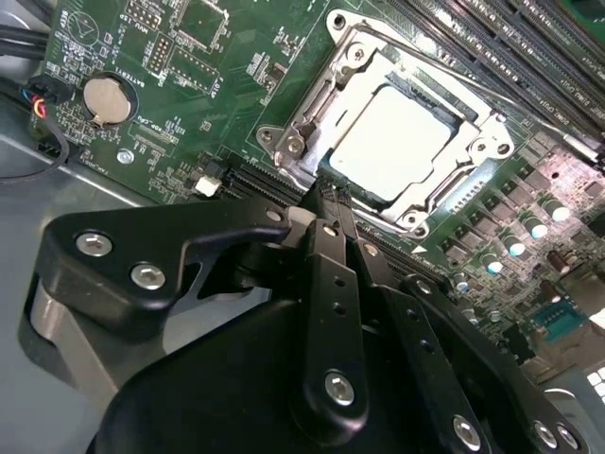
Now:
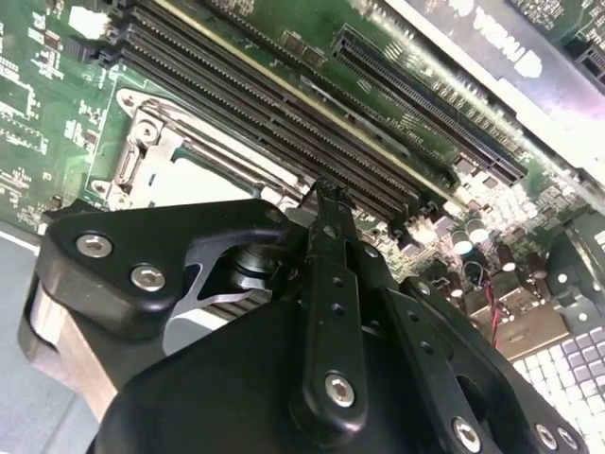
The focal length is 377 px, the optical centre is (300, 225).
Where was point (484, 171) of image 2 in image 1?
out of view
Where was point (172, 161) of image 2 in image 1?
[374, 92]
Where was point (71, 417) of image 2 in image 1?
hidden
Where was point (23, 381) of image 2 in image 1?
hidden
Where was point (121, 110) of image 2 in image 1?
[324, 36]
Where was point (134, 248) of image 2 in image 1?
on the gripper
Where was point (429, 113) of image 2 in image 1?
out of view
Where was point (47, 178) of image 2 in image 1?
[205, 128]
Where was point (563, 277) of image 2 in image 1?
out of view
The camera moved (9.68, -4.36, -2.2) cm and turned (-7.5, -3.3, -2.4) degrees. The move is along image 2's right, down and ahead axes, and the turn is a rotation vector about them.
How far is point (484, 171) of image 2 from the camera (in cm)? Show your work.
In image 1: out of view, so can't triangulate
Depth ≈ 15.5 cm
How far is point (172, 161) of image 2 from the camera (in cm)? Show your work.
In image 1: (374, 92)
Lens distortion: small
With the camera's turn undone = (374, 92) rotated by (7.5, 3.3, 2.4) degrees = (409, 35)
Parallax in x = 409 - 172 = 237 px
Pixels from centre = 409 - 300 = 109 px
Depth = (focal length · move right - pixels from centre · move ahead) / parallax = (377 · 9.68 - 109 · (-2.2)) / 237 = (3649.36 - (-239.8)) / 237 = 3889.16 / 237 = 16.4 cm
